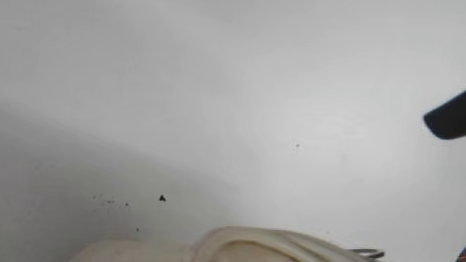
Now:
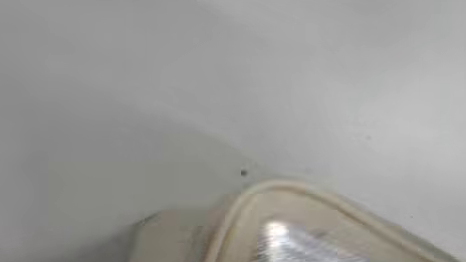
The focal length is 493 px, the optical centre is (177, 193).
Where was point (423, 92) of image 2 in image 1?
[374, 82]
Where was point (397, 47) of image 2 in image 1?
[344, 32]
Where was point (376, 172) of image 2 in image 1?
[332, 174]
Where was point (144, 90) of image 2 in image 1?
[56, 93]
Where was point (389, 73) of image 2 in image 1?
[337, 62]
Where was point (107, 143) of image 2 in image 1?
[14, 162]
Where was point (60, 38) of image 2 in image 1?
out of view
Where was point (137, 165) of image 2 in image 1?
[54, 187]
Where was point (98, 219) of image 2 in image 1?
[9, 261]
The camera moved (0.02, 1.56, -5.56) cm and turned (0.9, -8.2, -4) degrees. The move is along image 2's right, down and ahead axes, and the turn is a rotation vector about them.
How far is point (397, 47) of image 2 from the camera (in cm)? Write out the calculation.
In image 1: (344, 32)
Lens distortion: small
Without the rotation = (344, 32) rotated by (-0.9, 8.2, 4) degrees = (438, 46)
Disparity in x = 438 - 397 = 41 px
Pixels from centre = 438 - 177 = 261 px
Depth = (focal length * move right - pixels from centre * move ahead) / disparity = (493 * 0.02 - 261 * (-5.56)) / 41 = (9.86 - (-1451.16)) / 41 = 1461.02 / 41 = 35.6 cm
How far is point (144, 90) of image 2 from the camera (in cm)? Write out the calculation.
In image 1: (56, 93)
Lens distortion: small
Without the rotation = (56, 93) rotated by (-0.9, 8.2, 4) degrees = (136, 98)
Disparity in x = 136 - 144 = -8 px, too small to triangulate
Depth: about 31.3 cm
